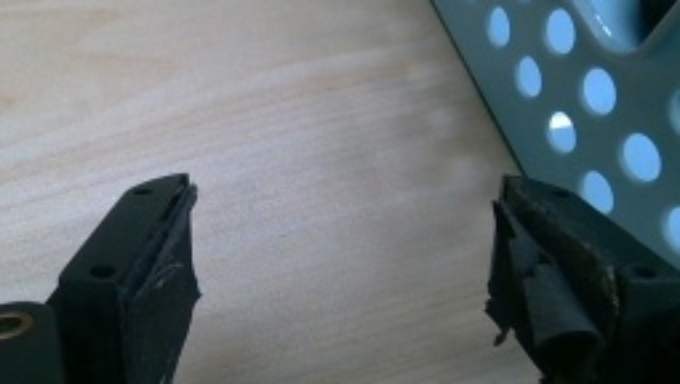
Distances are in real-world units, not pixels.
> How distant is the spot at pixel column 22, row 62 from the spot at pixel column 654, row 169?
Looks like 15.1 centimetres.
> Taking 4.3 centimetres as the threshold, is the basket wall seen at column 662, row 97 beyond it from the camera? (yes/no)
yes
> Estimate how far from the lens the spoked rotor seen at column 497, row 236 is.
I can't see the spoked rotor here.
